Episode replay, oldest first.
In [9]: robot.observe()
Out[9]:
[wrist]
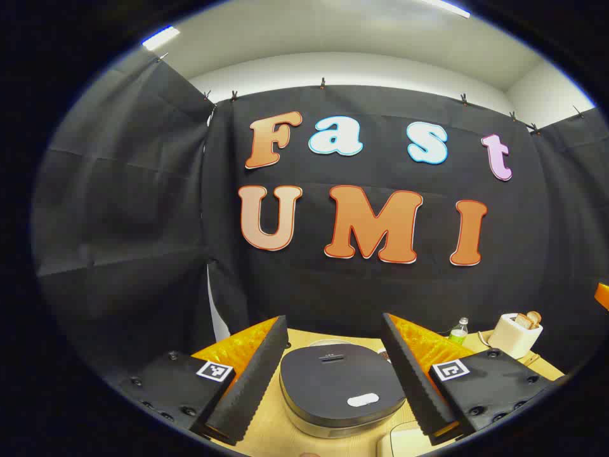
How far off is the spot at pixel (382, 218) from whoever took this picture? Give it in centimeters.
~72.0 centimeters
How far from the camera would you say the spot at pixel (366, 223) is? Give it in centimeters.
~73.7 centimeters
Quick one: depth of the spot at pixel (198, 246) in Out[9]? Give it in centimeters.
~93.4 centimeters
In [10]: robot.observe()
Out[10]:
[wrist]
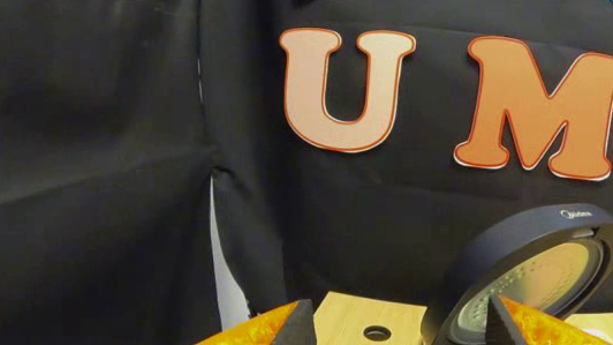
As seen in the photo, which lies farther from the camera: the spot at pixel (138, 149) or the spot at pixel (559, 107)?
the spot at pixel (138, 149)
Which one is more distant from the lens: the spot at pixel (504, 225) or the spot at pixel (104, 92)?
the spot at pixel (104, 92)
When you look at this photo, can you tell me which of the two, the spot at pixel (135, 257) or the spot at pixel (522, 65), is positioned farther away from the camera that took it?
the spot at pixel (135, 257)
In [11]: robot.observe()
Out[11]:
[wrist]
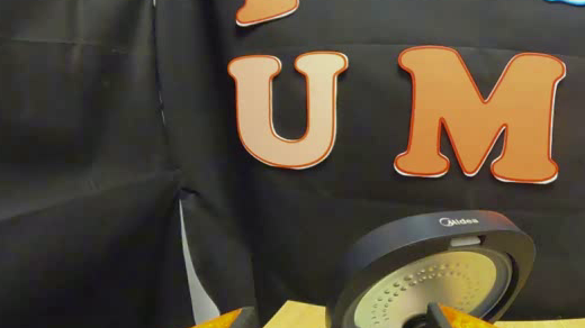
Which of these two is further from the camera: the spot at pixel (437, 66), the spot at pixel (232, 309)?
the spot at pixel (232, 309)
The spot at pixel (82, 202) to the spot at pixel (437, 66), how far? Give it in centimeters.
~85.2 centimeters
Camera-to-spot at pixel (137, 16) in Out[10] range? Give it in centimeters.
~69.3 centimeters
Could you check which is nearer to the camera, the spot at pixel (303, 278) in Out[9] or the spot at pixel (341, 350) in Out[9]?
the spot at pixel (341, 350) in Out[9]
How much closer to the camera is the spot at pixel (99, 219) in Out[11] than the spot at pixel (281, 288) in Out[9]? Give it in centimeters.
12.0 centimeters
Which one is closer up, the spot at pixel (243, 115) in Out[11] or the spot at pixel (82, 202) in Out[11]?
the spot at pixel (82, 202) in Out[11]
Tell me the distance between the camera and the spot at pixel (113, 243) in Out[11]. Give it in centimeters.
~79.3 centimeters
